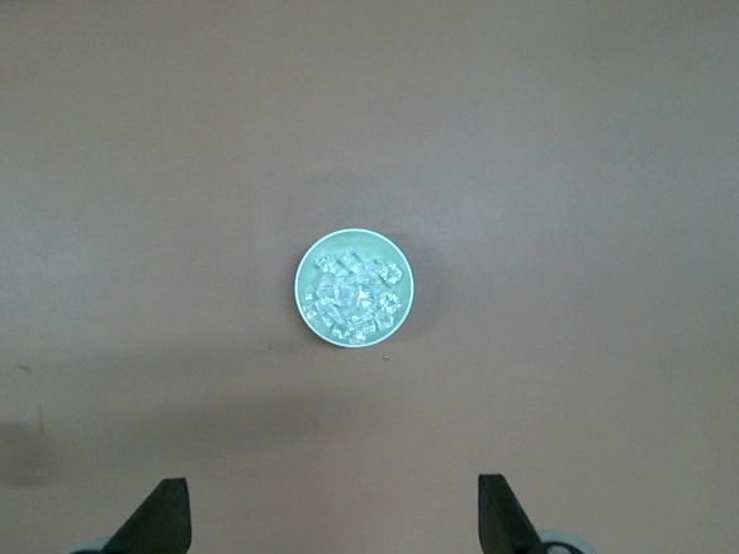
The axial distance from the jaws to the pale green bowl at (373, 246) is 16.6 inches.
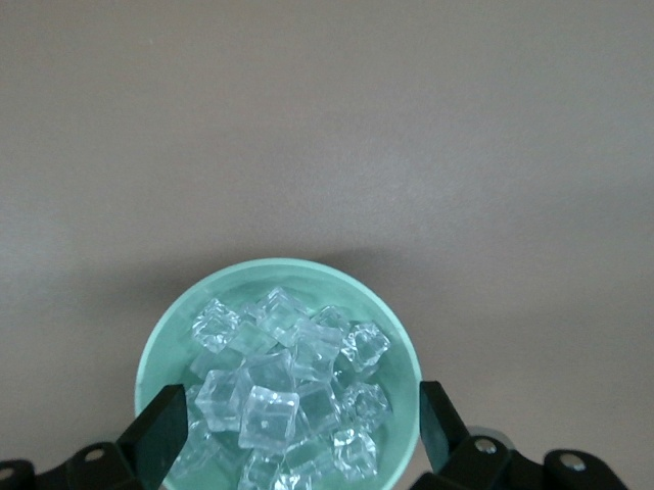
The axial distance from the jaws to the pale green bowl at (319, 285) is 1.4 inches.
